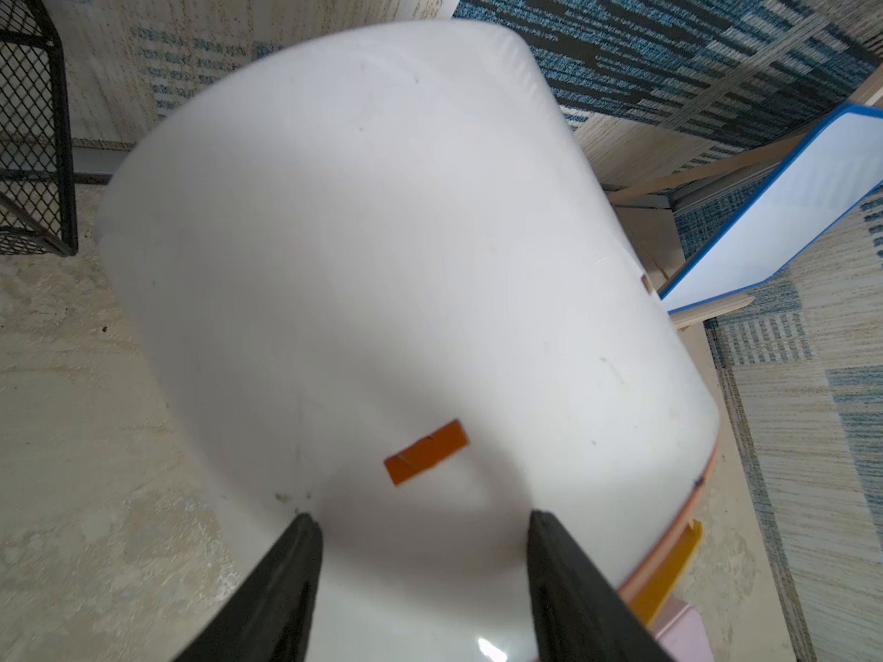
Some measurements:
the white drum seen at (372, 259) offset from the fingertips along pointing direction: 3 centimeters
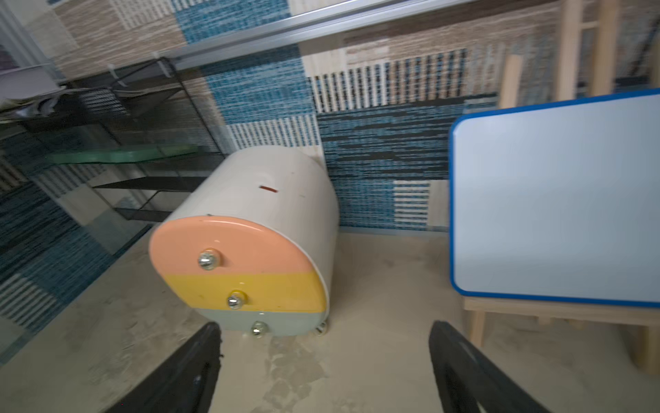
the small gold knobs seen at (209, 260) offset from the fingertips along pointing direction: 15 centimeters
